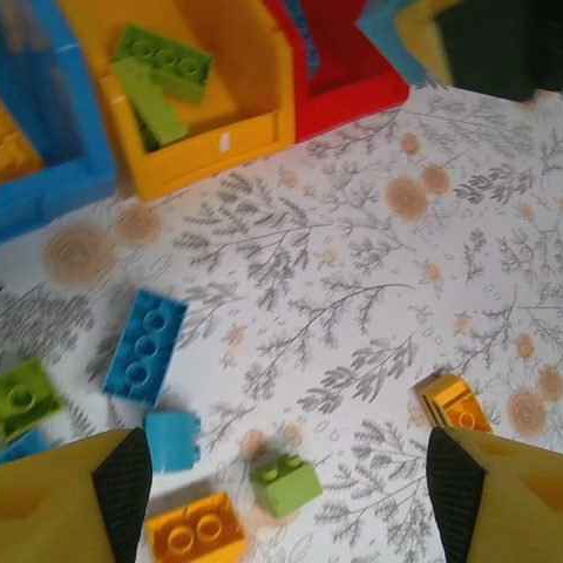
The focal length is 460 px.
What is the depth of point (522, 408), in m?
0.371
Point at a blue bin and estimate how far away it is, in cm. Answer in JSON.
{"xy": [39, 79], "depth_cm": 24.3}
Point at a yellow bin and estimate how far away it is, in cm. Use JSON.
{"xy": [243, 122], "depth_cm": 29.8}
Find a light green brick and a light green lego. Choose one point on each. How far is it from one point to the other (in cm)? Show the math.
Light green brick: at (21, 398), depth: about 23.7 cm
Light green lego: at (284, 486), depth: about 25.9 cm
Difference across the image: about 14.9 cm
Depth difference = 25.9 - 23.7 = 2.2 cm
Total distance = sqrt(difference across the image^2 + depth difference^2) = sqrt(14.9^2 + 2.2^2) = 15.1 cm
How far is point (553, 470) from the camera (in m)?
0.070
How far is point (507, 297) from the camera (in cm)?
39.7
